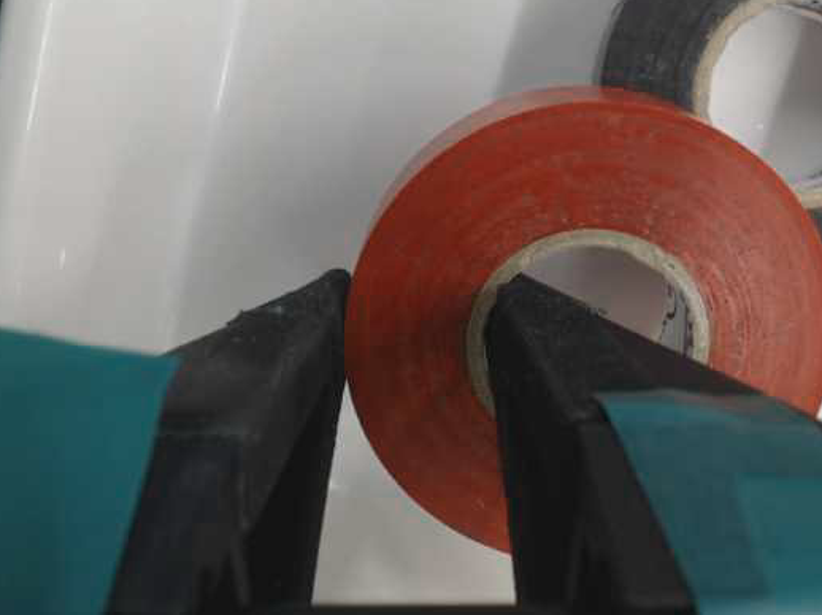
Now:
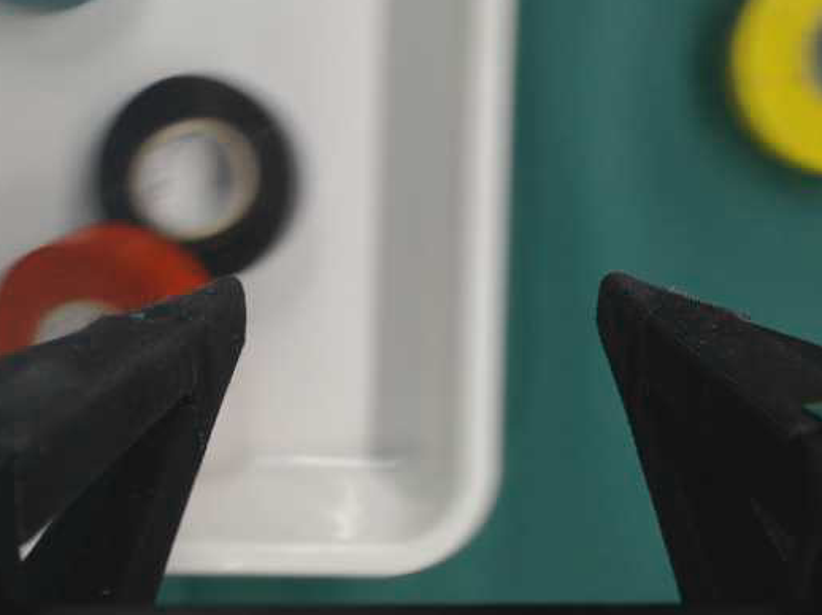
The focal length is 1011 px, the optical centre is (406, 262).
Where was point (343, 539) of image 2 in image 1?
out of view
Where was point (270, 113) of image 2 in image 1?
out of view
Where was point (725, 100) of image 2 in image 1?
out of view
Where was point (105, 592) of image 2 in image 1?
on the gripper
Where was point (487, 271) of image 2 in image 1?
out of view
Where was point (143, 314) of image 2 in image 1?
on the gripper
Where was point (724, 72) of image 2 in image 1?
out of view
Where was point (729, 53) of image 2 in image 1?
out of view
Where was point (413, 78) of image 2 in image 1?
out of view
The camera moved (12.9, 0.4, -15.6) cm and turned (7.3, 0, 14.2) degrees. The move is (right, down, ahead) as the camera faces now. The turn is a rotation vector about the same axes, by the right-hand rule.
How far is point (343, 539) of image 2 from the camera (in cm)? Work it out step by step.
In image 1: out of view, so can't triangulate
Depth ≈ 30.6 cm
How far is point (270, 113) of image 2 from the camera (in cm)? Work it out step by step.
In image 1: out of view, so can't triangulate
Depth ≈ 32.0 cm
